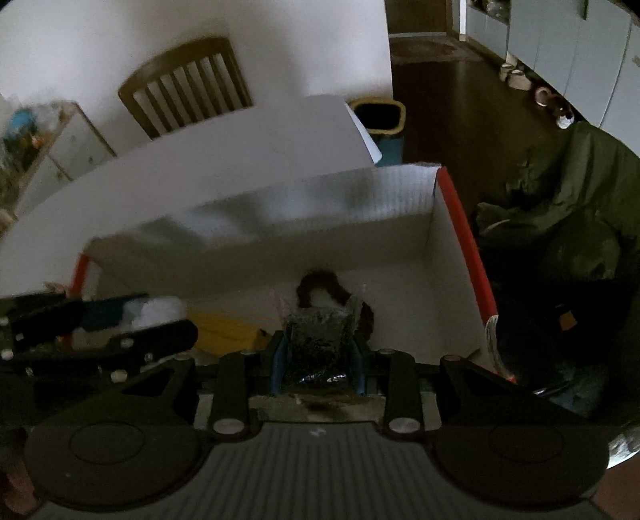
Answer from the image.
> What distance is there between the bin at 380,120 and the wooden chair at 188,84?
76.7cm
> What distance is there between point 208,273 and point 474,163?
139.0cm
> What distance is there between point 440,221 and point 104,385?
19.1cm
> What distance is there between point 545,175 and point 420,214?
36.7cm
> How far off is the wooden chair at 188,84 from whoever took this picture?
85.1cm
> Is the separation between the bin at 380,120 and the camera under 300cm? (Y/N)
Y
